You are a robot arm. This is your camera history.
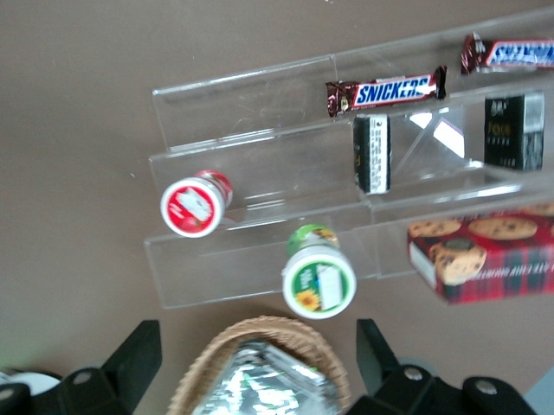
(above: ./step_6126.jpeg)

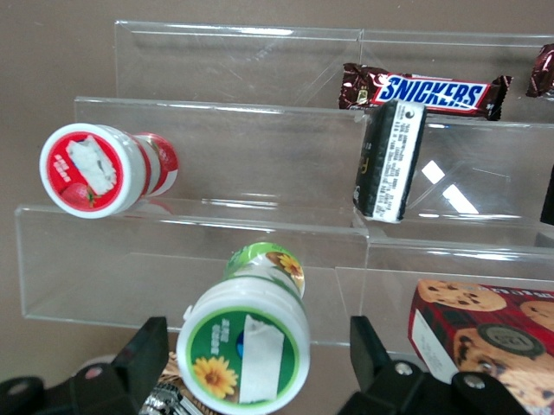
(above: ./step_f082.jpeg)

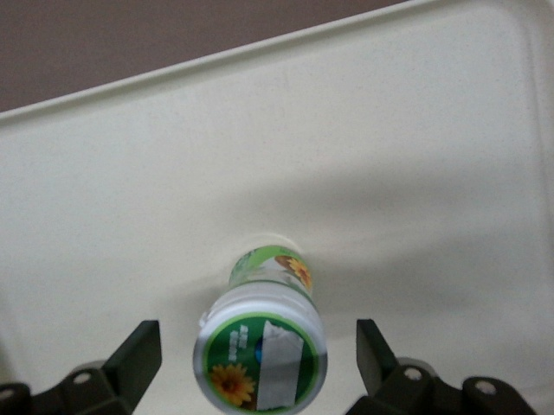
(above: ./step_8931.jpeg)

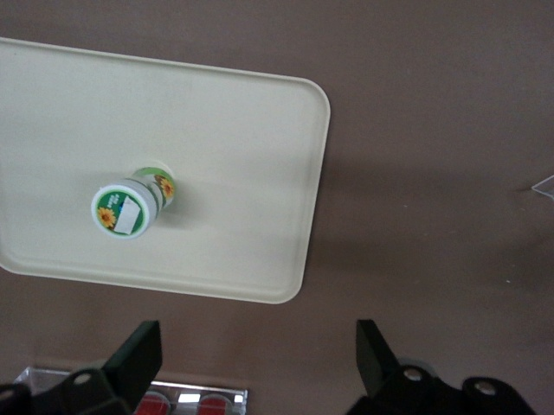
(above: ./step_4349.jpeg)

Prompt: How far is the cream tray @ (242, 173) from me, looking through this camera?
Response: around 37.6 cm

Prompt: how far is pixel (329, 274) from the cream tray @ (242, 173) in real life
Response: around 16.7 cm

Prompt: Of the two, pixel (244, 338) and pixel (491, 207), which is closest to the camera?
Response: pixel (491, 207)

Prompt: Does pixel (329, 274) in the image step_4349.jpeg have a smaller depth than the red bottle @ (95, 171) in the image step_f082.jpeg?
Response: no

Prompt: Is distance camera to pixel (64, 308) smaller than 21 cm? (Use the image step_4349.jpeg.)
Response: no

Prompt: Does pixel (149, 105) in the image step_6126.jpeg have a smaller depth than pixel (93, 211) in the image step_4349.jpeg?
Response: no

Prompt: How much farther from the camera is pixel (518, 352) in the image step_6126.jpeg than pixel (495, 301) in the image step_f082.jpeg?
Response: 35.1 cm

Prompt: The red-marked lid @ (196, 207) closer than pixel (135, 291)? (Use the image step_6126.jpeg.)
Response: yes

